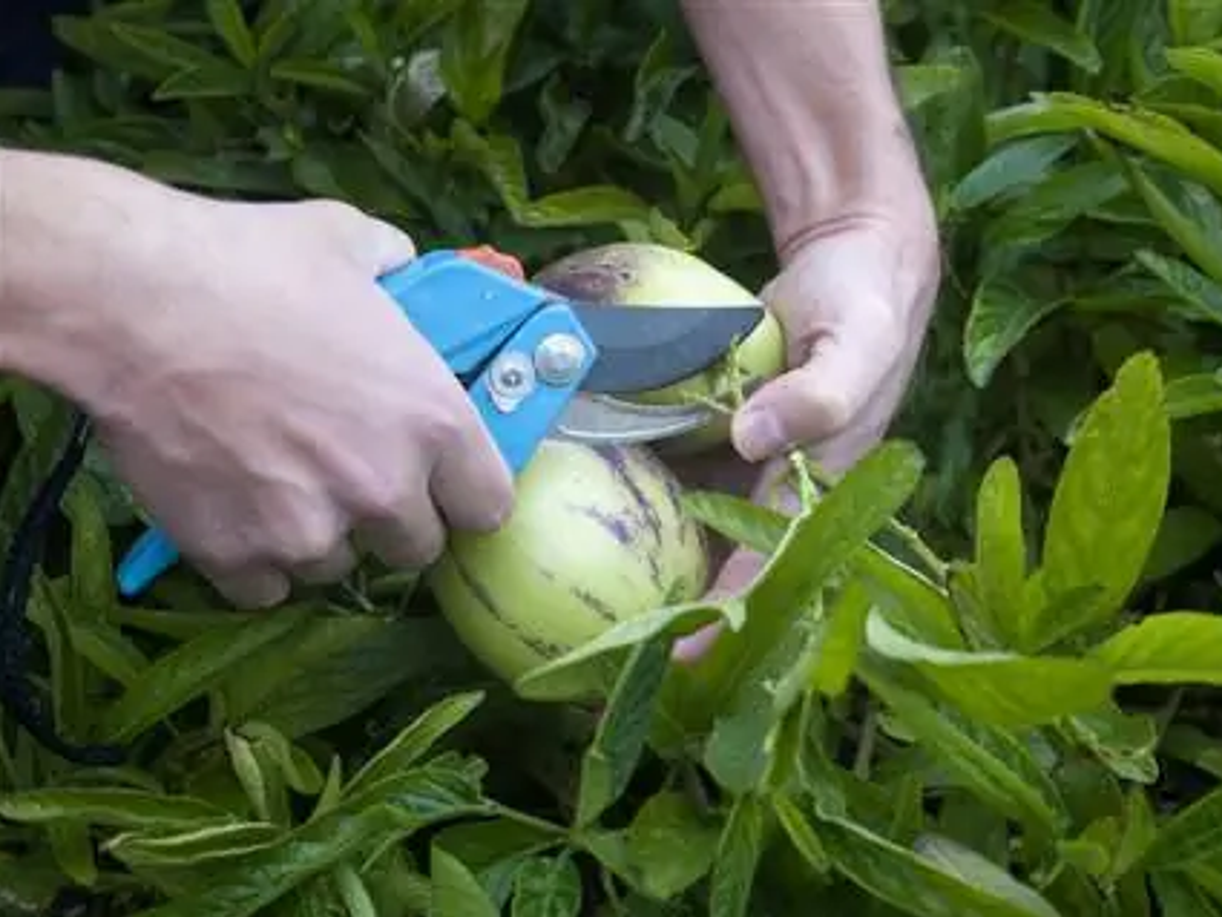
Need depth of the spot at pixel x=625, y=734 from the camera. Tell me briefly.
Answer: About 0.997 metres from the camera.
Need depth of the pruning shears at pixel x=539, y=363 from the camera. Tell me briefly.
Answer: About 1.066 metres from the camera.
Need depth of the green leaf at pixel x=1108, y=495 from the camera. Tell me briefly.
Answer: About 1.004 metres from the camera.
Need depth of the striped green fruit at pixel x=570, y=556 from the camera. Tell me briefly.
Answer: About 1.083 metres from the camera.
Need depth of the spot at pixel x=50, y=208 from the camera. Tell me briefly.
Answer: About 1.022 metres from the camera.
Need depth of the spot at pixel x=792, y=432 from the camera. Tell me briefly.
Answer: About 1.119 metres from the camera.
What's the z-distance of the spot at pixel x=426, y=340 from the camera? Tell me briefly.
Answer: Somewhere near 1.052 metres.
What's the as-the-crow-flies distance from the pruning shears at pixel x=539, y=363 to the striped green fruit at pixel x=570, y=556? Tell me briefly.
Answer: About 0.059 metres apart.
